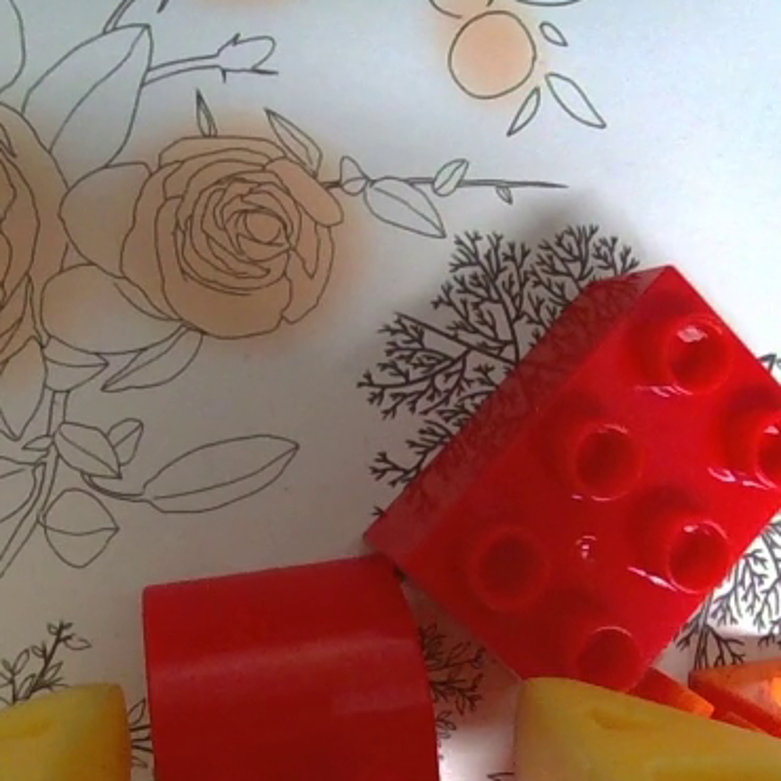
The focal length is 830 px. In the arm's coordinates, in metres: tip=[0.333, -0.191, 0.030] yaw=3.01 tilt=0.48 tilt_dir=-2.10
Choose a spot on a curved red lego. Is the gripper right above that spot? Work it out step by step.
Curved red lego: pixel (290, 744)
Where the gripper would land: (322, 718)
Gap right in the picture ≈ -0.005 m
Gap up in the picture ≈ -0.001 m
Picture right, in the arm's axes = (cos(yaw), sin(yaw)) = (cos(3.01), sin(3.01)) = (-0.991, 0.131)
Picture up, in the arm's axes = (-sin(yaw), cos(yaw)) = (-0.131, -0.991)
Move = gap right × picture right + gap up × picture up = -0.005 × (-0.991, 0.131) + (-0.001) × (-0.131, -0.991) = (0.005, 0.000) m
Goal = tip + move = (0.333, -0.191) + (0.005, 0.000) = (0.338, -0.191) m
Length of the move = √(0.005² + 0.000²) = 0.005 m
Lined up (within 0.02 m)? 0.005 < 0.02, so yes
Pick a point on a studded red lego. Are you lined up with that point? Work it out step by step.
Studded red lego: pixel (617, 478)
Where the gripper would land: (322, 718)
Gap right in the picture ≈ 0.032 m
Gap up in the picture ≈ 0.027 m
Picture right, in the arm's axes = (cos(yaw), sin(yaw)) = (cos(3.01), sin(3.01)) = (-0.991, 0.131)
Picture up, in the arm's axes = (-sin(yaw), cos(yaw)) = (-0.131, -0.991)
Move = gap right × picture right + gap up × picture up = 0.032 × (-0.991, 0.131) + 0.027 × (-0.131, -0.991) = (-0.035, -0.023) m
Goal = tip + move = (0.333, -0.191) + (-0.035, -0.023) = (0.298, -0.214) m
Length of the move = √((-0.035)² + (-0.023)²) = 0.042 m
Lined up (within 0.02 m)? 0.042 ≥ 0.02, so no
